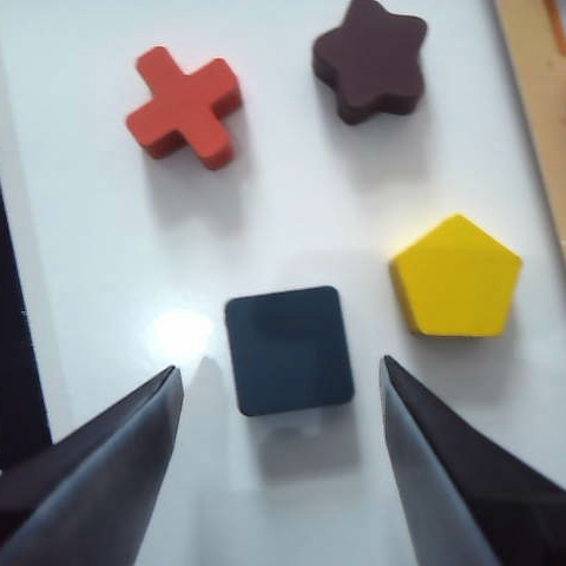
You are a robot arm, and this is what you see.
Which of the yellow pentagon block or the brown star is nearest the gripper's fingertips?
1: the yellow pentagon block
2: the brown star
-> 1
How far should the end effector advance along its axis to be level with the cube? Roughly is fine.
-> 1 centimeter
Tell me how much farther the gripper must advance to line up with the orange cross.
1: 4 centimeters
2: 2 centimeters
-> 1
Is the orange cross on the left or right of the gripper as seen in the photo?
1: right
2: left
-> 2
